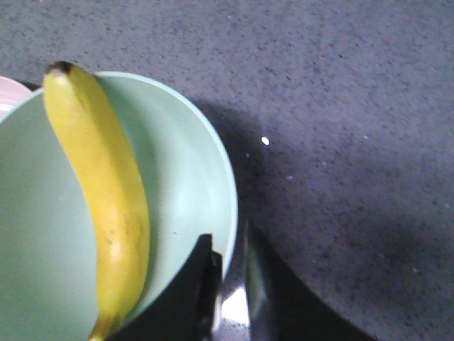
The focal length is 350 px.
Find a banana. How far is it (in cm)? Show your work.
Location: (84, 121)
Opposite edges: (79, 67), (126, 315)
Apparent size = sqrt((126 - 79)**2 + (315 - 67)**2) = 252 px
Actual size ~ 17.5 cm
Depth = focal length * actual size / apparent size = 350 * 17.5 / 252 = 24.3 cm
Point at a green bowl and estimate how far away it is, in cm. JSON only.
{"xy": [47, 248], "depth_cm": 28.4}
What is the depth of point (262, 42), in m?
0.331
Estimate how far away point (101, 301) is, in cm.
24.9
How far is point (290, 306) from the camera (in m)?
0.071
